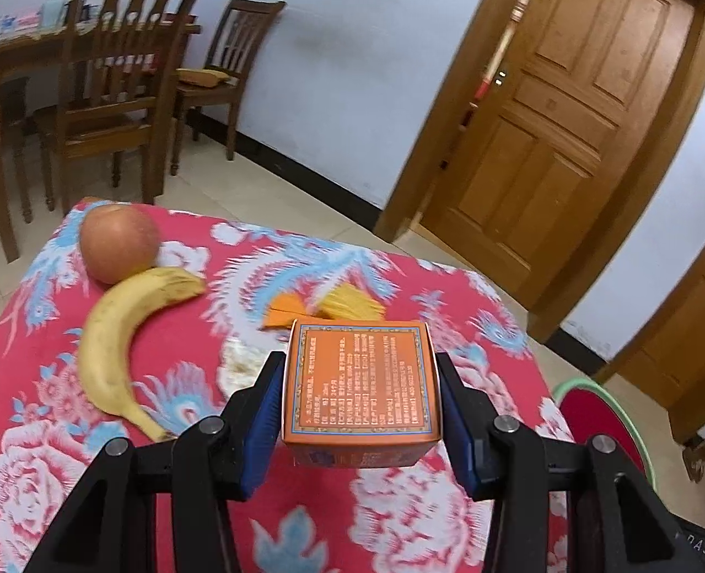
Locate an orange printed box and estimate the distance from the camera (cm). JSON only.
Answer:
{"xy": [361, 383], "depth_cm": 10.0}

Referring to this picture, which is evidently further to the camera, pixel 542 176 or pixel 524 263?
pixel 524 263

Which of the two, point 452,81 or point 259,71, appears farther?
point 259,71

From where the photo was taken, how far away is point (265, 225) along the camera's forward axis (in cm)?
138.3

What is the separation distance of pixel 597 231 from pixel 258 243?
4.718 ft

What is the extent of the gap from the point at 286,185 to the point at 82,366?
1.666 metres

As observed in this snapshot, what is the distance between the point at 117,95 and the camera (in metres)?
0.676

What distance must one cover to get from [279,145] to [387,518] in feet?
5.850

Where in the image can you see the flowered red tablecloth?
[91,449]

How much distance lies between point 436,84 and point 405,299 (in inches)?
46.48

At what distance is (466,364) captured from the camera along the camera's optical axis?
0.336 meters

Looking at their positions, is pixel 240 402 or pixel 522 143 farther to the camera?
pixel 522 143

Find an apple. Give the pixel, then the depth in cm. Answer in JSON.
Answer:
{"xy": [118, 250], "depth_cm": 21.6}

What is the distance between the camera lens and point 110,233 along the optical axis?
0.213 meters

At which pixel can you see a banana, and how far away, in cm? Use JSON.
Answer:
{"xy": [118, 327], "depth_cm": 19.2}

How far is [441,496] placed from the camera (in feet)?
0.702

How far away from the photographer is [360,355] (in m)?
0.106

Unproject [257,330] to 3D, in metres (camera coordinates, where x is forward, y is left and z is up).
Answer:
(0.279, 0.081, -0.037)

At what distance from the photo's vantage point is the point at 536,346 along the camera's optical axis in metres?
1.396

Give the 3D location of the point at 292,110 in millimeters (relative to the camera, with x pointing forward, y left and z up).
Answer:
(1535, 308, 889)

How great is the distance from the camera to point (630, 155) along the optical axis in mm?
1027
